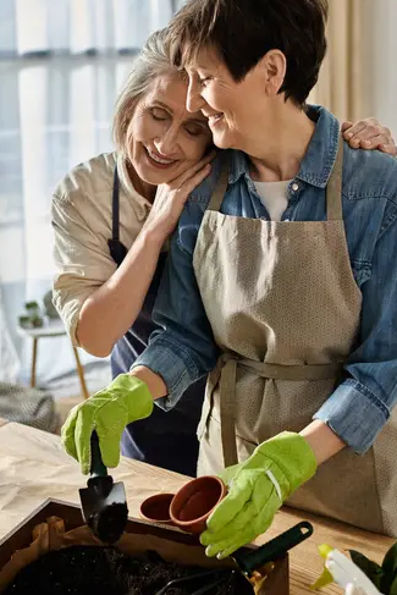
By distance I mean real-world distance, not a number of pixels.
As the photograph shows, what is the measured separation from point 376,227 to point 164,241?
0.49 meters

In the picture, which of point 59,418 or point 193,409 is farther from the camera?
point 59,418

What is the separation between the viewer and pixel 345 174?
140 cm

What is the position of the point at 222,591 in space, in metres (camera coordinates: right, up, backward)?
(0.03, -0.40, -1.10)

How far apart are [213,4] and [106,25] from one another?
8.83 feet

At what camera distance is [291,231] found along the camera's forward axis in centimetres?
138

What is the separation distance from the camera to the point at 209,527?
1109 mm

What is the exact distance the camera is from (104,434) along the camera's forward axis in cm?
131

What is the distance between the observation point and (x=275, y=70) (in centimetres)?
133

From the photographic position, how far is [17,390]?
3286 millimetres

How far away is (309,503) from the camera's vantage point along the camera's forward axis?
4.83 ft

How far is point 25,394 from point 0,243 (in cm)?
86

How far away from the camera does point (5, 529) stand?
54.0 inches

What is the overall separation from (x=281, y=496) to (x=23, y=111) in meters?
2.95

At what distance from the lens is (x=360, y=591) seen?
0.94 m

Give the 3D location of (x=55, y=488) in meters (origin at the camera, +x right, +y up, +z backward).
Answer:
(-0.26, -0.35, -1.50)

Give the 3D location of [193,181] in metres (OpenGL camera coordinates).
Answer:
(-0.01, 0.23, -1.58)

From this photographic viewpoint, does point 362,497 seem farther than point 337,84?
No

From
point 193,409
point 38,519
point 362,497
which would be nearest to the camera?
point 38,519

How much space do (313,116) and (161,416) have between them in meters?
0.84

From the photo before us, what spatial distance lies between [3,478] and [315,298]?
2.24ft

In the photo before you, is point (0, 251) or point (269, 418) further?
point (0, 251)

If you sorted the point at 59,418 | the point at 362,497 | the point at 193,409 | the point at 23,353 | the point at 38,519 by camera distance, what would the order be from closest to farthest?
the point at 38,519 → the point at 362,497 → the point at 193,409 → the point at 59,418 → the point at 23,353
